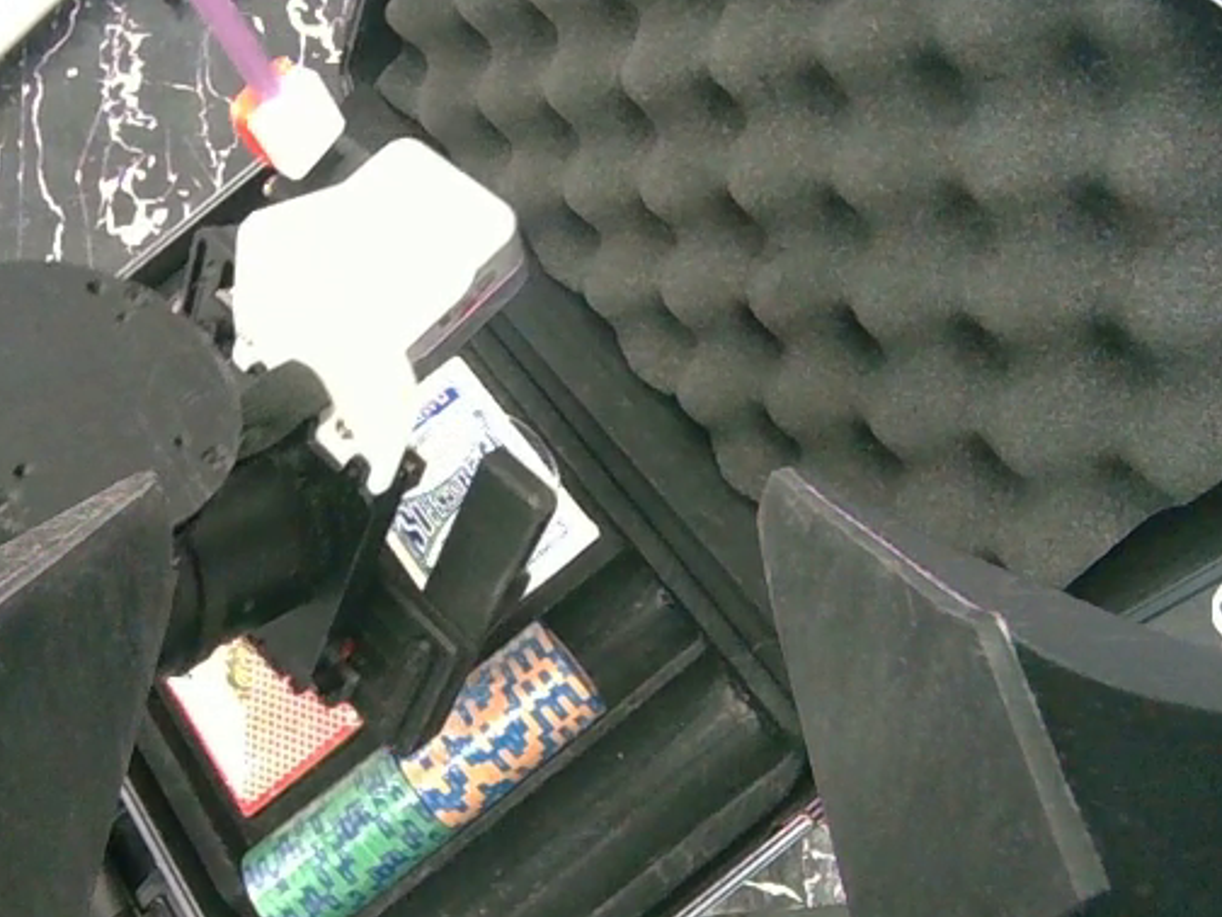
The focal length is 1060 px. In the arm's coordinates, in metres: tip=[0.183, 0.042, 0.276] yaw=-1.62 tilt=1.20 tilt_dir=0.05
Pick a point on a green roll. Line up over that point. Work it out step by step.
Green roll: pixel (333, 857)
Where the gripper would land: (638, 614)
Gap right in the picture ~ -0.103 m
Gap up in the picture ~ -0.079 m
Picture right, in the arm's axes = (cos(yaw), sin(yaw)) = (cos(-1.62), sin(-1.62)) = (-0.049, -0.999)
Picture up, in the arm's axes = (-sin(yaw), cos(yaw)) = (0.999, -0.049)
Move = gap right * picture right + gap up * picture up = -0.103 * (-0.049, -0.999) + (-0.079) * (0.999, -0.049) = (-0.074, 0.107) m
Goal = tip + move = (0.183, 0.042) + (-0.074, 0.107) = (0.109, 0.149) m
Distance to move = sqrt((-0.074)**2 + 0.107**2) = 0.130 m
Lined up before moving (within 0.02 m)? 0.130 >= 0.02, so no
